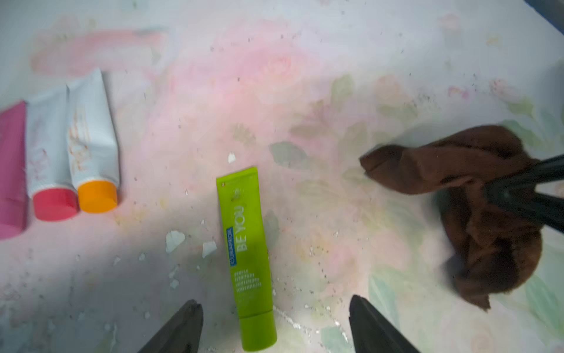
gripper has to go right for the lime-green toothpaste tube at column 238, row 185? no
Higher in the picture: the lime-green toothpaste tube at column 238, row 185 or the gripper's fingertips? the lime-green toothpaste tube at column 238, row 185
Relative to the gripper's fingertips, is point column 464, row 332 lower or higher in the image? lower
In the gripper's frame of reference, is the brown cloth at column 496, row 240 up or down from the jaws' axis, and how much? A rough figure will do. 2 cm down
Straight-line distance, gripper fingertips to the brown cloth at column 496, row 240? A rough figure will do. 19 cm
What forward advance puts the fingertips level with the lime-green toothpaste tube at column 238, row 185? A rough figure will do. 11 cm
